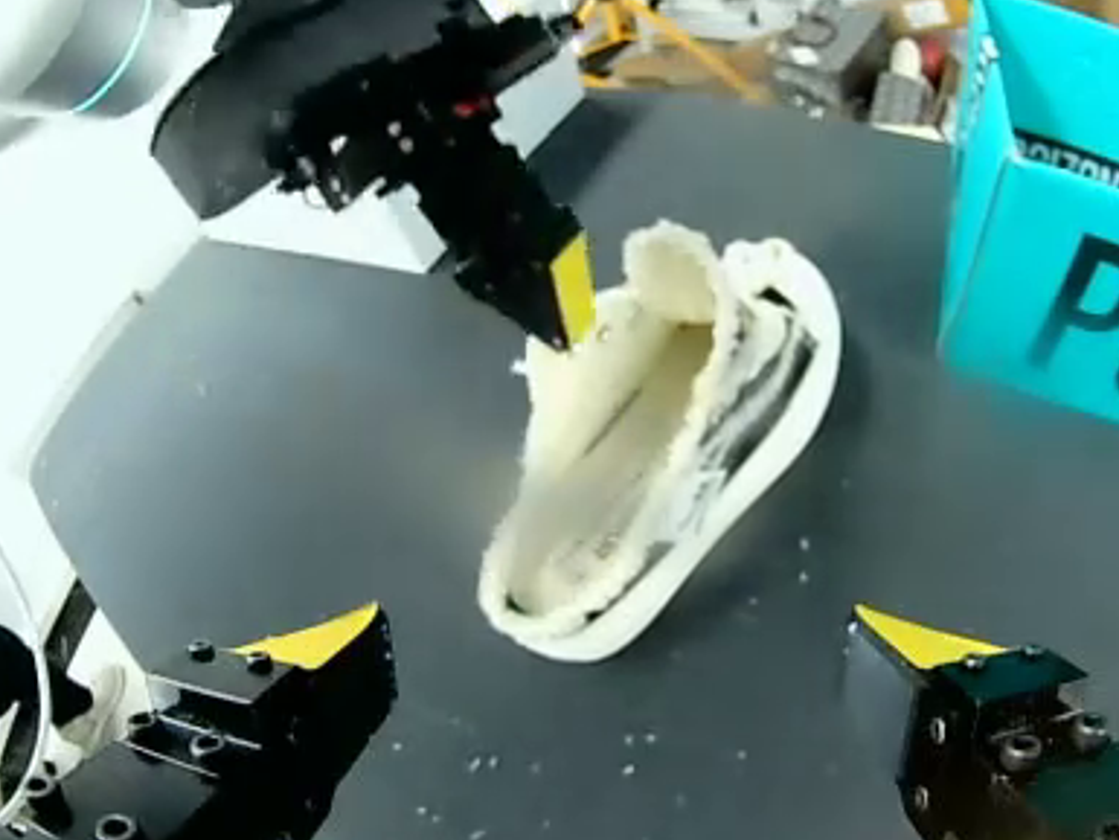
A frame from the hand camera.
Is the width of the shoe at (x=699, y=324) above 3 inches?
yes
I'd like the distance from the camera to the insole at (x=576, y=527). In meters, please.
It's about 0.292 meters away.
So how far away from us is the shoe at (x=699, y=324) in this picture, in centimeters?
I'd say 30.4 centimeters.
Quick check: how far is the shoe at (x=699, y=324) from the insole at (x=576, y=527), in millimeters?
Roughly 117 millimeters.
